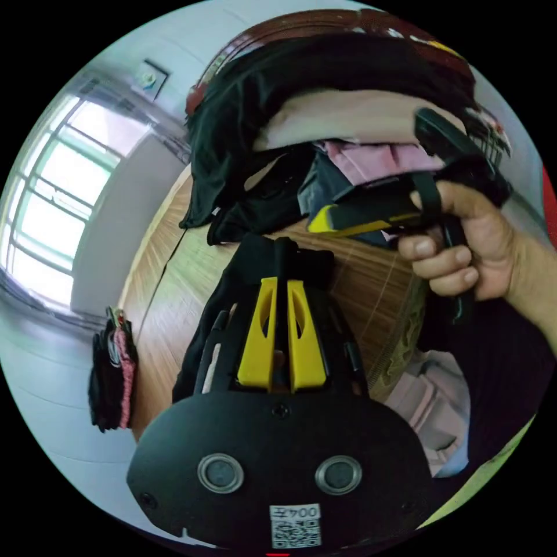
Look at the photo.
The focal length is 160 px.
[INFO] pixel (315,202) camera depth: 27.0 cm
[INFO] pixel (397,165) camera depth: 17.9 cm
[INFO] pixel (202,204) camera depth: 47.1 cm
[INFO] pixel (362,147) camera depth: 20.6 cm
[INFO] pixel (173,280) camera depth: 48.3 cm
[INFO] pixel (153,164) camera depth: 117.9 cm
